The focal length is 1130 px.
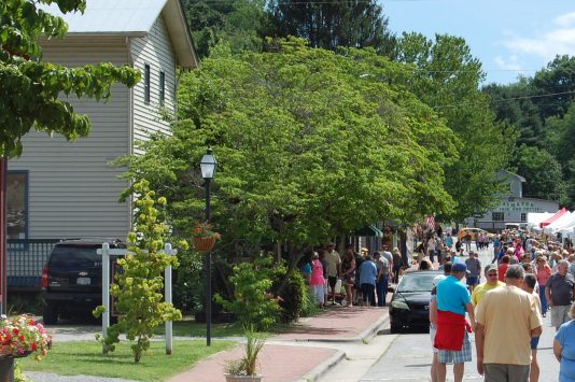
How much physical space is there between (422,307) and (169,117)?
8.33m

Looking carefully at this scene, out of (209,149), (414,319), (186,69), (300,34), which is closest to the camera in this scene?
(209,149)

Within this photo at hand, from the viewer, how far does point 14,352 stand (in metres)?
13.0

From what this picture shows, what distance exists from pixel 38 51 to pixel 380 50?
53551 mm

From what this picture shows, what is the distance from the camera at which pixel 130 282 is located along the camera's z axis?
19128 millimetres

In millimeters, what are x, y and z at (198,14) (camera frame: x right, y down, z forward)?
(-6092, -12183, 79147)

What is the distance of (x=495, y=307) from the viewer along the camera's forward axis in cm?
1144

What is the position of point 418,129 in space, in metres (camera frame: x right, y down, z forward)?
(4.41, -2.07, 38.05)

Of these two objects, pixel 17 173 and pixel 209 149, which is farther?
pixel 17 173

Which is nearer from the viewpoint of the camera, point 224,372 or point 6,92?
point 6,92

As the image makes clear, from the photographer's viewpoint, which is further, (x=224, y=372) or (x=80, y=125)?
(x=224, y=372)

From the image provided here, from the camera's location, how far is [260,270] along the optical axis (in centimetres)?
2593

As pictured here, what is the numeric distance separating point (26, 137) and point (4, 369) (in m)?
18.9

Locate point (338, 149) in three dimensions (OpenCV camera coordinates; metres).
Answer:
(1.24, -1.02, 27.45)

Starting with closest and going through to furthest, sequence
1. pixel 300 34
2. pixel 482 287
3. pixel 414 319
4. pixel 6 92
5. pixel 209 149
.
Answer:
pixel 6 92
pixel 482 287
pixel 209 149
pixel 414 319
pixel 300 34

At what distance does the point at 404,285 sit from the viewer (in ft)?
94.5

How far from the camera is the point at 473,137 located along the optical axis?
68.0 metres

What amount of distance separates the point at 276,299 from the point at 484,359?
51.1 feet

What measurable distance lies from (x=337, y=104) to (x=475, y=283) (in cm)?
1048

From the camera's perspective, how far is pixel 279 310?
1050 inches

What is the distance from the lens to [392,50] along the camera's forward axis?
62.6 meters

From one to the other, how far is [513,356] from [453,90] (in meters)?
58.5

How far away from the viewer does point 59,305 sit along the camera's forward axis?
2642 centimetres
